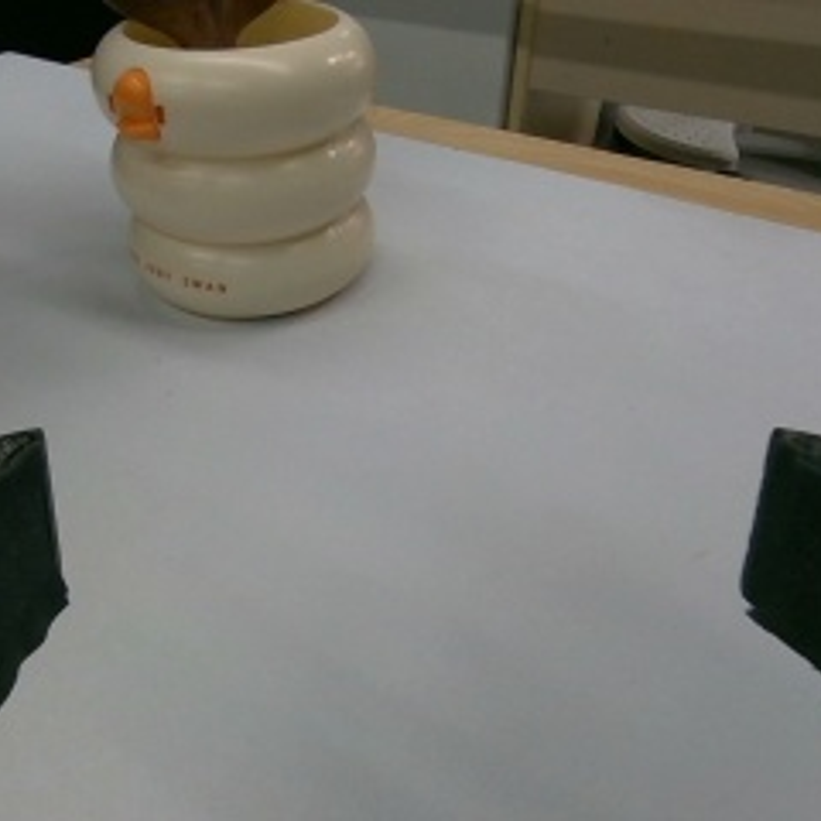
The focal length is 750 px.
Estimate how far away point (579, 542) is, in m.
0.207
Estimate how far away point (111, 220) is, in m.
0.366
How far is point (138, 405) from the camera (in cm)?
25.7
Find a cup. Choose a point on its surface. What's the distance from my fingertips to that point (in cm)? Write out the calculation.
Where the fingertips would meet: at (392, 453), depth ≈ 11.2 cm
Cup: at (237, 162), depth ≈ 25.2 cm
Forward = object depth - fingertip depth = 25.2 - 11.2 = 14.0 cm
Right of the fingertips ≈ -4.1 cm
Down from the fingertips ≈ -9.1 cm
Total distance = √(forward² + right² + down²) = √(14.0² + (-4.1)² + (-9.1)²) = 17.2 cm
